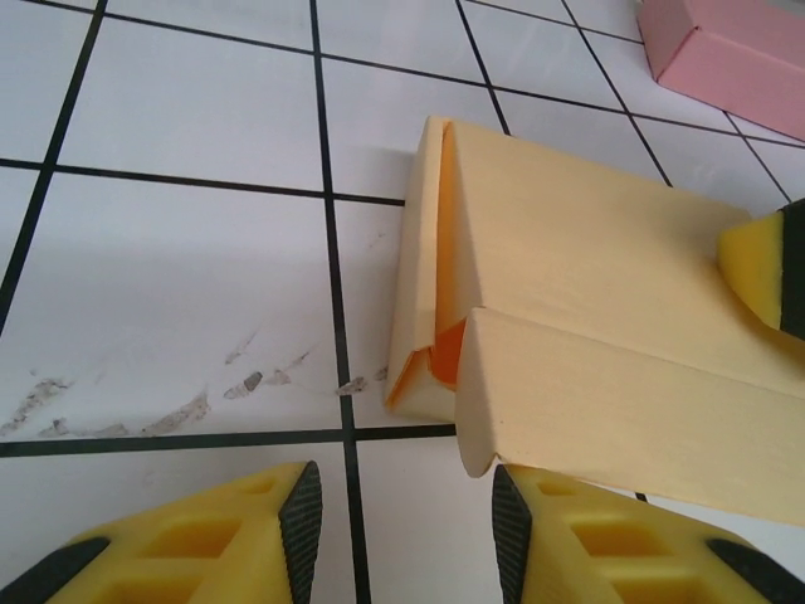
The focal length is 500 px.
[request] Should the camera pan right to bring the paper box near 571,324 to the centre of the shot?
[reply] Yes.
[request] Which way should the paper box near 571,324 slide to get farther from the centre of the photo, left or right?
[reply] Right.
